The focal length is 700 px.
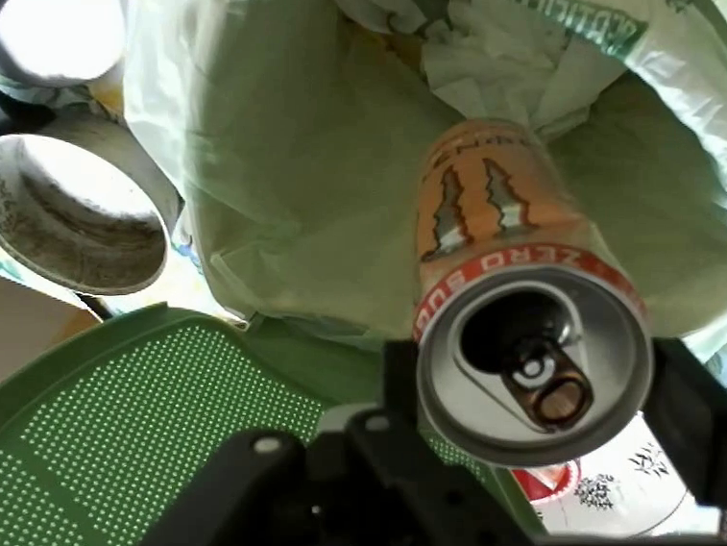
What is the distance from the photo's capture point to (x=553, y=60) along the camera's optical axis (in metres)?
0.426

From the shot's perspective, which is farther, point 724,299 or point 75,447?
point 724,299

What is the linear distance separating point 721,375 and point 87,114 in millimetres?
606

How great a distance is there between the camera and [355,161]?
1.292 ft

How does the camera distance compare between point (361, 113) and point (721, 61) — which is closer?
point (721, 61)

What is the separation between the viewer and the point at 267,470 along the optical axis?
4.28 inches

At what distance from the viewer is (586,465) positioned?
775 millimetres

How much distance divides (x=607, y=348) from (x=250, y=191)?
202 millimetres

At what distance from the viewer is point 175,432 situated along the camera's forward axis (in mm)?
292

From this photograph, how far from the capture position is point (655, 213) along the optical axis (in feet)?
1.206

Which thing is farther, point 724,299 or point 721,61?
point 724,299

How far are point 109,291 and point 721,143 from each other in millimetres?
537

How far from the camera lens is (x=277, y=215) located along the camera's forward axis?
0.332m

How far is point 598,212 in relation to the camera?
0.405 meters

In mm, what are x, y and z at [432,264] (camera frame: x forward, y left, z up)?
(176, -17, 2)

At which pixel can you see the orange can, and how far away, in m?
[496, 194], 0.196 m

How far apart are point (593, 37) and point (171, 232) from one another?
16.61 inches

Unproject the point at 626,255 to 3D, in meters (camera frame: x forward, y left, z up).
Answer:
(0.373, -0.142, 0.010)
